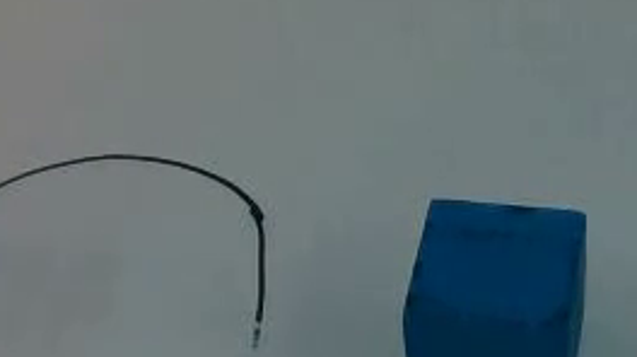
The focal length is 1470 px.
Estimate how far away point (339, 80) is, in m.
0.583
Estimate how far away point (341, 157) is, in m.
0.555
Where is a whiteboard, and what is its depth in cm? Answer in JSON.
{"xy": [351, 56], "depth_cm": 59.3}
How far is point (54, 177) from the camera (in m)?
0.556
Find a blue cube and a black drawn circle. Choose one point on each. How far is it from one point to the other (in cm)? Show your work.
Blue cube: pixel (495, 297), depth ≈ 43.8 cm
Black drawn circle: pixel (119, 157), depth ≈ 56.1 cm
Difference across the image ≈ 15.5 cm
Depth difference = 56.1 − 43.8 = 12.3 cm
Total distance = √(difference across the image² + depth difference²) = √(15.5² + 12.3²) = 19.8 cm
